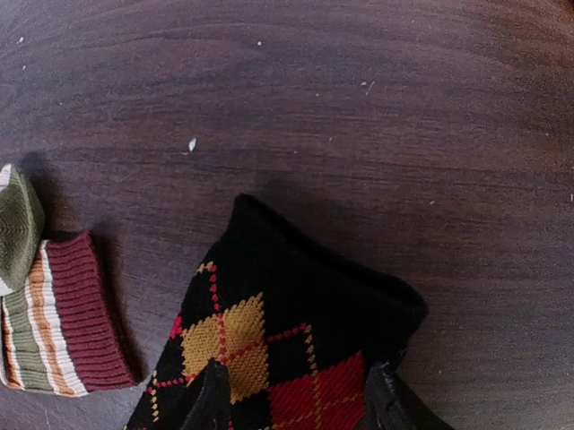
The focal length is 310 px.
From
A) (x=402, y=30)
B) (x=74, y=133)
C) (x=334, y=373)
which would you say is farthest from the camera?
(x=74, y=133)

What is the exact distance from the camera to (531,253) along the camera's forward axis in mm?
90

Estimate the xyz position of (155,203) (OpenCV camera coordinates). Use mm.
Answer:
(-56, -4, 118)

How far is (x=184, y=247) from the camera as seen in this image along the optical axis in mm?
113

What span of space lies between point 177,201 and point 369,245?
7.6 cm

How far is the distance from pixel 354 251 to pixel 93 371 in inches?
5.16

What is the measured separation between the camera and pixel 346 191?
105 millimetres

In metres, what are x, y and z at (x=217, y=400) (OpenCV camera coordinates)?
(-0.021, 0.053, 0.073)

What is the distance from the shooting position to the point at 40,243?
119mm

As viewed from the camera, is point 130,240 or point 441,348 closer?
point 441,348

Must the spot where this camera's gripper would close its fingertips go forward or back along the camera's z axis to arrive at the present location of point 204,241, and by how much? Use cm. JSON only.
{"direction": "forward", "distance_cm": 2.0}

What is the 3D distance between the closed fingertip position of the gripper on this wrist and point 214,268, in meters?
0.05

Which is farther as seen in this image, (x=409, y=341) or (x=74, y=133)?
(x=74, y=133)

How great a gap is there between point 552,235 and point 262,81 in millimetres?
133

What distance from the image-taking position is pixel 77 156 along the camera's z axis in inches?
5.17

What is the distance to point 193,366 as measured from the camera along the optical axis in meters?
0.09

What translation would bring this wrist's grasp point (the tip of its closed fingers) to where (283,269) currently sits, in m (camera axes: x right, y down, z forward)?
(-0.004, -0.037, 0.002)

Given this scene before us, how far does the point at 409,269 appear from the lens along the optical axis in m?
0.10

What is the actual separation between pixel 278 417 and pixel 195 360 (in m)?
0.03

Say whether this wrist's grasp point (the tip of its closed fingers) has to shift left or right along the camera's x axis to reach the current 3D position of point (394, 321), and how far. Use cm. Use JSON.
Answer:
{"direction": "right", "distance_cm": 3.0}

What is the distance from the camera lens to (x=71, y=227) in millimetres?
126

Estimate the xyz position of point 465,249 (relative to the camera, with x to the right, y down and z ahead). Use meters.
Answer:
(0.062, 0.013, 0.095)

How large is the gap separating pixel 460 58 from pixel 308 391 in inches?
5.46

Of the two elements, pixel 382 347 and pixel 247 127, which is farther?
pixel 247 127

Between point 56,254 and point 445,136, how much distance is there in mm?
178

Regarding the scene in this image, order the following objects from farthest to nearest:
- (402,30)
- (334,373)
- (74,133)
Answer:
(74,133), (402,30), (334,373)

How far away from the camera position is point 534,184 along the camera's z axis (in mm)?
93
